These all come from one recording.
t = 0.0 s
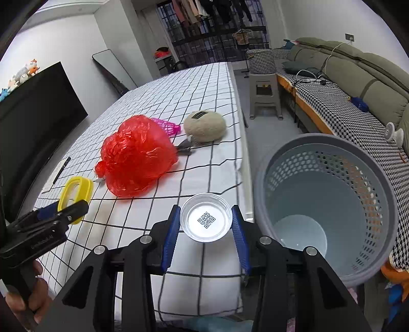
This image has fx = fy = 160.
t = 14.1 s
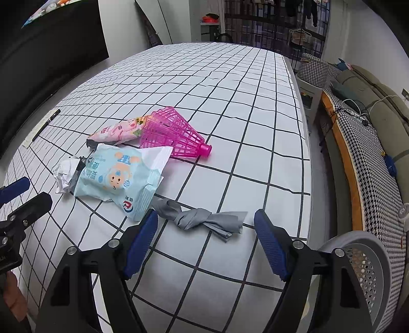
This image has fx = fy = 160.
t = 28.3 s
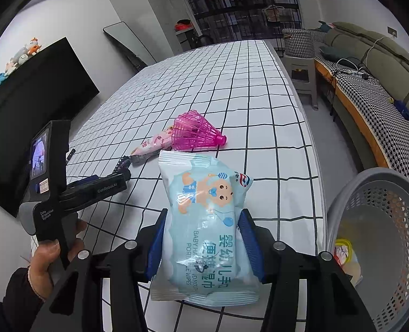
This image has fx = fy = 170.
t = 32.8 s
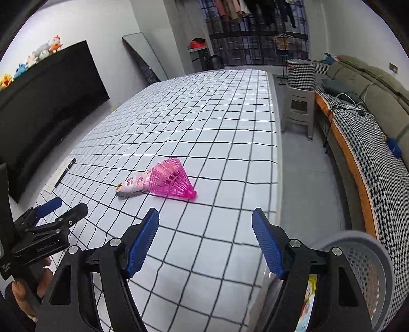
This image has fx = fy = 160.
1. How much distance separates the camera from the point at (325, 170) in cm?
The depth is 101.9 centimetres.
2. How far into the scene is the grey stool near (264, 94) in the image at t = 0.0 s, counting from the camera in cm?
Looks like 144.5 centimetres.
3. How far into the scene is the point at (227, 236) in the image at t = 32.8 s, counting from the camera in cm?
Looks like 18.1 centimetres.
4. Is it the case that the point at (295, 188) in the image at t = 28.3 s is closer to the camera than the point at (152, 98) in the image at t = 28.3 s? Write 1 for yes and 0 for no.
1
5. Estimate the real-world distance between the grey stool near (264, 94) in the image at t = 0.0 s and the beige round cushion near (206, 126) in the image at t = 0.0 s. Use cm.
~158.1 centimetres
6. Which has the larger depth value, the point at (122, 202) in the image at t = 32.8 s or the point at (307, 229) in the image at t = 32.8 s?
It's the point at (307, 229) in the image at t = 32.8 s.
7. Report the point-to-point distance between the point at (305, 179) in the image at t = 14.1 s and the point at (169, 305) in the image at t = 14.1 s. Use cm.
They're about 17.4 centimetres apart.
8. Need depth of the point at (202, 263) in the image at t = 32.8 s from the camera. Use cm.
Depth: 16.3 centimetres.
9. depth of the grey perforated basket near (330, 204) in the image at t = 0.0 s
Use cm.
Around 28.7 centimetres.
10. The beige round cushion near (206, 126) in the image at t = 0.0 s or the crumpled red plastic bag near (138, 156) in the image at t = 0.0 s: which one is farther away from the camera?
Looks like the beige round cushion.
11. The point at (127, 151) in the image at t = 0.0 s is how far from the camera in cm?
The camera is 18.0 centimetres from the point at (127, 151) in the image at t = 0.0 s.
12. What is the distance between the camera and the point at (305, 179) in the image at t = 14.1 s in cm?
14.5 centimetres or so.
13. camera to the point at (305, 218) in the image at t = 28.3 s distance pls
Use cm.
About 12.6 centimetres from the camera.
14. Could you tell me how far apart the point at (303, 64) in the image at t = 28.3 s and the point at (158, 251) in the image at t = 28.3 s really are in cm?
Best guess: 156.8 centimetres.
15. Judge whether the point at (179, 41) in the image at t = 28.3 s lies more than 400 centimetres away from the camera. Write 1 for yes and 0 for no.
0
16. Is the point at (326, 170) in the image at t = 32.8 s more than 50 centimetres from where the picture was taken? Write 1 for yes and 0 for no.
1
